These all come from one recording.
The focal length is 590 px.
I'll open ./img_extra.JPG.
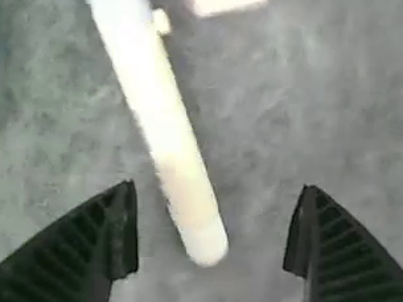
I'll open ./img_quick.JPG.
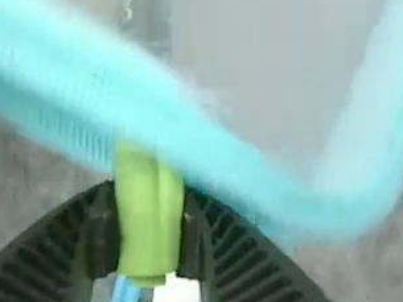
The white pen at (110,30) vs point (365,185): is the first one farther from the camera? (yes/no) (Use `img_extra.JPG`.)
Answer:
no
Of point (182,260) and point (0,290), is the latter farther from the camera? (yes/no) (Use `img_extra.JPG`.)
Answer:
no
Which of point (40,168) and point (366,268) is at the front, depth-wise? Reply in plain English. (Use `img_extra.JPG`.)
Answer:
point (366,268)
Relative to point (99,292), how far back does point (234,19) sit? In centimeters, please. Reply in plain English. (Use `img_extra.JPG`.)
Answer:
Something like 3.5cm.
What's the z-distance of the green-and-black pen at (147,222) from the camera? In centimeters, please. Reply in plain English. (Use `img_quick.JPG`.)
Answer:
12.6cm from the camera.
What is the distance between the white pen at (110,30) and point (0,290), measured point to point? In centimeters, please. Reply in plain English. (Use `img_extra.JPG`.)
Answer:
Estimated: 6.3cm.
